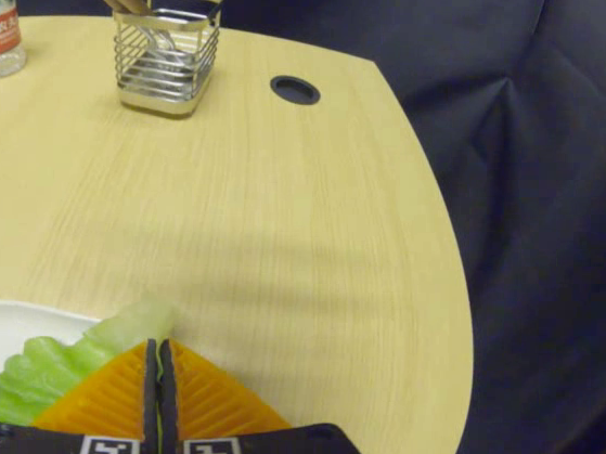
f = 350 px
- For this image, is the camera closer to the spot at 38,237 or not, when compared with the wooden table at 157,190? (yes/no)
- Yes
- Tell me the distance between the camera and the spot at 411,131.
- 39.7 cm
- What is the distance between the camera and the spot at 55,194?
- 19.7 cm
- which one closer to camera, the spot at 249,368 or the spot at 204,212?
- The spot at 249,368
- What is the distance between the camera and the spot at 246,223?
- 24.4 cm
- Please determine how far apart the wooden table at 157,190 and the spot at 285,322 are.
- 13.9 cm
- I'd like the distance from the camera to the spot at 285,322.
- 21.2 cm
